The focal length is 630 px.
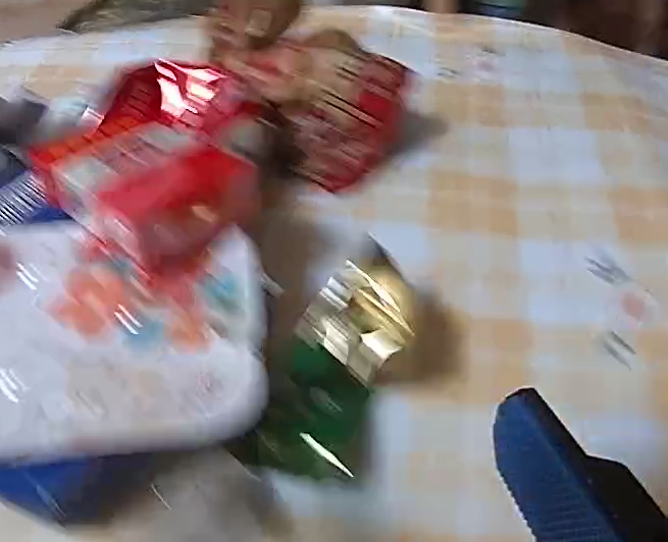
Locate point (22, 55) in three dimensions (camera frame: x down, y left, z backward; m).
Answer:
(-0.187, 0.267, -0.474)

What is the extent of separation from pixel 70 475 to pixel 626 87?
0.43 m

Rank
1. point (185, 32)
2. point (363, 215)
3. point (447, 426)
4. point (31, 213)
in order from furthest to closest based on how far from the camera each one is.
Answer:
point (185, 32)
point (363, 215)
point (31, 213)
point (447, 426)

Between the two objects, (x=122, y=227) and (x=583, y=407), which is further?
(x=583, y=407)

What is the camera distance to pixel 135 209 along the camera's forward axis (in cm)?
21.6

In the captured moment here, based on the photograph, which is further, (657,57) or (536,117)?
(657,57)

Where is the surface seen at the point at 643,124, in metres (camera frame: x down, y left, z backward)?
(-0.094, -0.214, -0.385)

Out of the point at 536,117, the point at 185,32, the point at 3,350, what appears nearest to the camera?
the point at 3,350

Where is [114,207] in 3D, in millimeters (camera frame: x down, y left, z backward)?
(-23, 79, -217)

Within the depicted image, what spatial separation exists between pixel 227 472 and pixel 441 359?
10.0 cm

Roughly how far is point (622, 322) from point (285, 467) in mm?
169

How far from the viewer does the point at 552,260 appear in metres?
0.30

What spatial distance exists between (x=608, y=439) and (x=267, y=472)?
0.14 m

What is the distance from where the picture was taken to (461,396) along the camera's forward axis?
0.820 feet

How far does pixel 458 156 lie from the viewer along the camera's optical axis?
363mm

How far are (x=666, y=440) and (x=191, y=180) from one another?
221 mm

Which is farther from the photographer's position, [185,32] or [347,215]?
[185,32]

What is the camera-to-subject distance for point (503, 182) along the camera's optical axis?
0.35 m

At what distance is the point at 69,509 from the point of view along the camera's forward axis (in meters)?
0.18

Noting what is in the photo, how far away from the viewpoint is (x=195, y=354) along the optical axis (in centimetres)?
20.6

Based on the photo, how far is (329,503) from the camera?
0.22m

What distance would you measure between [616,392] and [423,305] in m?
0.10

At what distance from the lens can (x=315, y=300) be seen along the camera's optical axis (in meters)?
0.29
